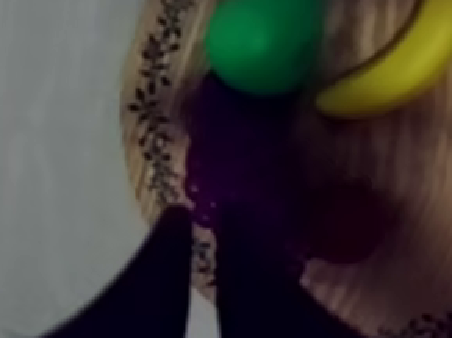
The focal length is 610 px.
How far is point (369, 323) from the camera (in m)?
0.359
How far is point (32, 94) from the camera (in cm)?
43.8
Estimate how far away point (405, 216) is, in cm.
35.8
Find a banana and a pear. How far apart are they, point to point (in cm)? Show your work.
Banana: pixel (421, 24), depth: about 32.2 cm
Pear: pixel (266, 32), depth: about 33.6 cm
Gap across the image: about 8.5 cm
Depth gap = 33.6 - 32.2 = 1.4 cm
Total distance = sqrt(gap across the image^2 + depth gap^2) = sqrt(8.5^2 + 1.4^2) = 8.6 cm
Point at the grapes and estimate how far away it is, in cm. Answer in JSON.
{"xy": [240, 165], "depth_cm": 33.8}
